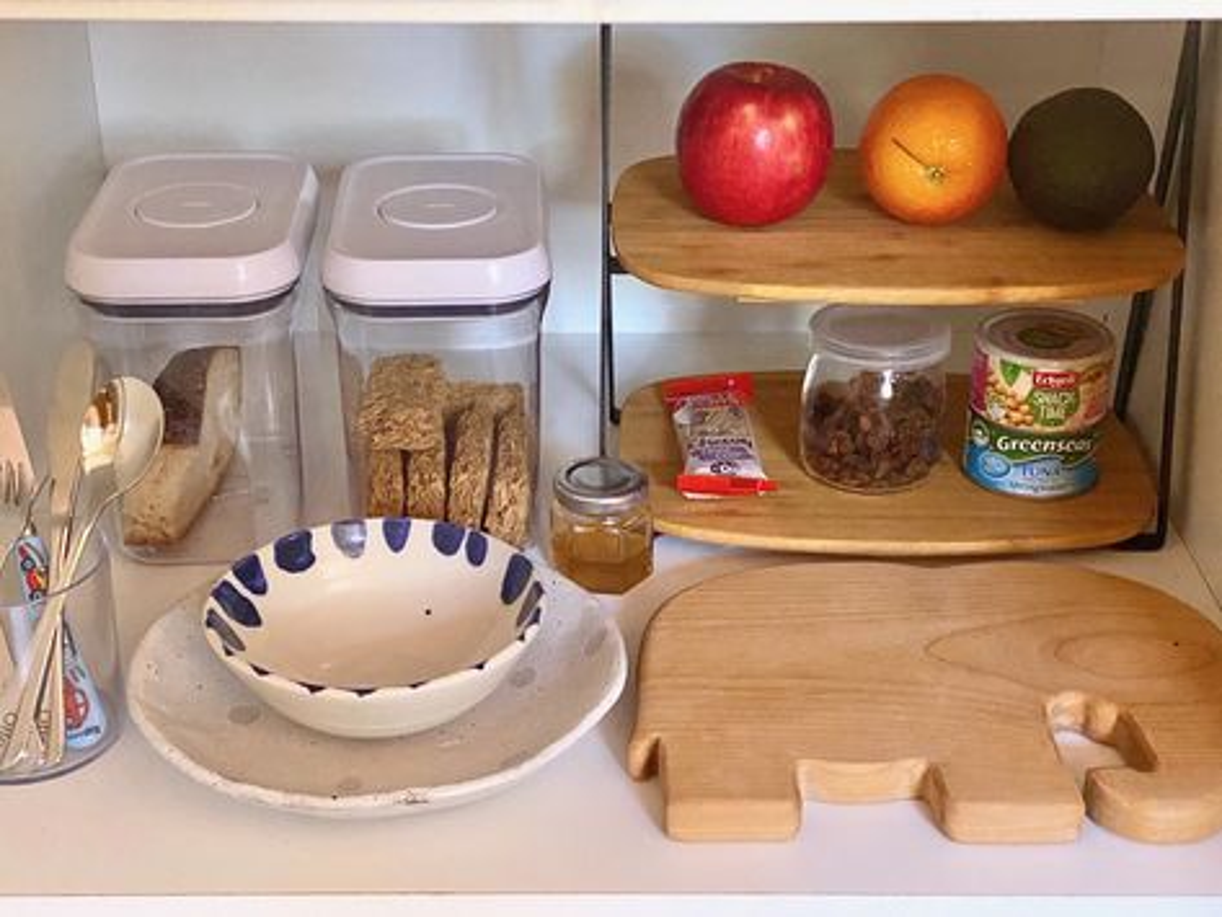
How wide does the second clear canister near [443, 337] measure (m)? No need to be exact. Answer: 0.1 m
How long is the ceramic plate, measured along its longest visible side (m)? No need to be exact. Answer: 0.2 m
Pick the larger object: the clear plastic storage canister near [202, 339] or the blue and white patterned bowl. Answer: The clear plastic storage canister
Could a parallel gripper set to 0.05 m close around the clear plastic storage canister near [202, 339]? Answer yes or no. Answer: No
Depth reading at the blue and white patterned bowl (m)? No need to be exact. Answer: 1.3 m
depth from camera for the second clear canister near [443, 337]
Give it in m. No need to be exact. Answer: 1.3 m
